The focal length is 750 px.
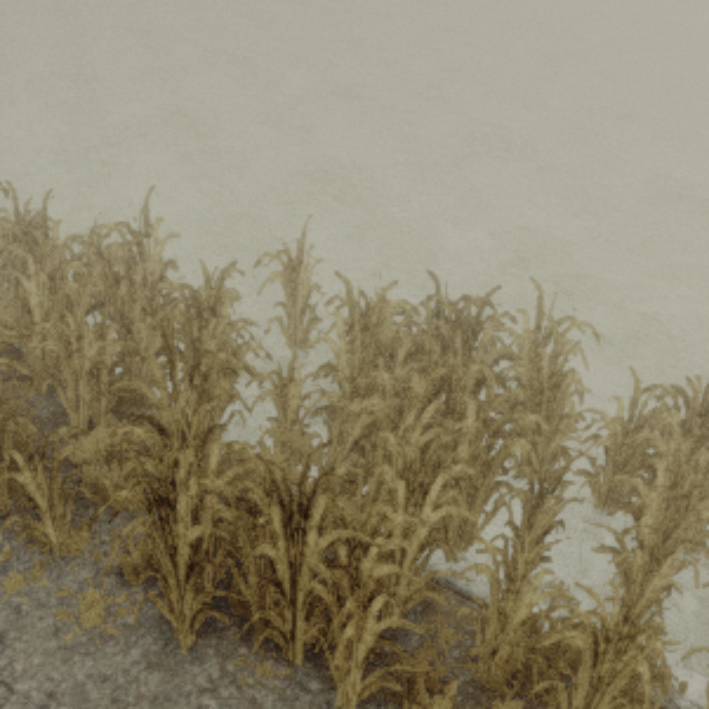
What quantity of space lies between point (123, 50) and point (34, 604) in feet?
80.2

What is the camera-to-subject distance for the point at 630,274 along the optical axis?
44.0ft

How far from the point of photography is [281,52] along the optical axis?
2778cm

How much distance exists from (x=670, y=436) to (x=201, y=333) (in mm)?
4670

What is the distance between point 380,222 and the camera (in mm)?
14950

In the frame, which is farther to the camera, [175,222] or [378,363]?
[175,222]

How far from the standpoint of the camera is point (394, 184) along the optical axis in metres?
16.9

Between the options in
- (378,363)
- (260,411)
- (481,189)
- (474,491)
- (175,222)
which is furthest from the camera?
(481,189)

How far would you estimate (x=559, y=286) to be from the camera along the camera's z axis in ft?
42.1

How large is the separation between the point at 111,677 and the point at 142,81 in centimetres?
2130

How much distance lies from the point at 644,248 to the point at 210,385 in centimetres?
1093

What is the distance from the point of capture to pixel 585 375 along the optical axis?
33.6ft

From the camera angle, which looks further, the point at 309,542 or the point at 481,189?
the point at 481,189

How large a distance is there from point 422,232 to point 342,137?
20.2 feet

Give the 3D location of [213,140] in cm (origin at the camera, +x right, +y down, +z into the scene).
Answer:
(-327, -482, 1898)

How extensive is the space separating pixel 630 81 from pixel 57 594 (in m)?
26.9

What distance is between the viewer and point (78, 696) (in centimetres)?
502

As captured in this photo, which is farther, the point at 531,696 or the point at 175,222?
the point at 175,222

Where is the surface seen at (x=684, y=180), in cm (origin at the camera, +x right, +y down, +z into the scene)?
(775, -392, 1844)

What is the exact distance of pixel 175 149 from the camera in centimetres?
1818

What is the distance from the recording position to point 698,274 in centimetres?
1358

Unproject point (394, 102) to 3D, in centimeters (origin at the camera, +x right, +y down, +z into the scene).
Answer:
(119, -693, 2312)

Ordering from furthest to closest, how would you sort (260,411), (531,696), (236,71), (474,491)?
1. (236,71)
2. (260,411)
3. (474,491)
4. (531,696)
